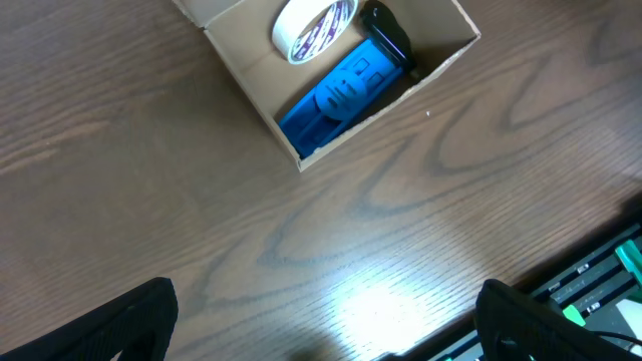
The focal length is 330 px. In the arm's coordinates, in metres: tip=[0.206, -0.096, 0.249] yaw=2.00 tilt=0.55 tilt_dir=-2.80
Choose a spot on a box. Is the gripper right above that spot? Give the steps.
Box: at (259, 61)
Going straight down, the gripper lands at: (310, 235)
Gap right in the picture ≈ -0.059 m
Gap up in the picture ≈ 0.192 m
Picture right, in the arm's axes = (cos(yaw), sin(yaw)) = (cos(2.00), sin(2.00)) = (-0.416, 0.909)
Picture up, in the arm's axes = (-sin(yaw), cos(yaw)) = (-0.909, -0.416)
Move = gap right × picture right + gap up × picture up = -0.059 × (-0.416, 0.909) + 0.192 × (-0.909, -0.416) = (-0.150, -0.134) m
Goal = tip + move = (0.206, -0.096) + (-0.150, -0.134) = (0.056, -0.230) m
Length of the move = √((-0.150)² + (-0.134)²) = 0.201 m
Lined up (within 0.02 m)? 0.201 ≥ 0.02, so no
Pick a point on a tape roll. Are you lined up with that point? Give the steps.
Tape roll: at (297, 39)
Going straight down, the gripper lands at: (310, 235)
Gap right in the picture ≈ -0.014 m
Gap up in the picture ≈ 0.178 m
Picture right, in the arm's axes = (cos(yaw), sin(yaw)) = (cos(2.00), sin(2.00)) = (-0.416, 0.909)
Picture up, in the arm's axes = (-sin(yaw), cos(yaw)) = (-0.909, -0.416)
Move = gap right × picture right + gap up × picture up = -0.014 × (-0.416, 0.909) + 0.178 × (-0.909, -0.416) = (-0.156, -0.087) m
Goal = tip + move = (0.206, -0.096) + (-0.156, -0.087) = (0.050, -0.183) m
Length of the move = √((-0.156)² + (-0.087)²) = 0.179 m
Lined up (within 0.02 m)? 0.179 ≥ 0.02, so no
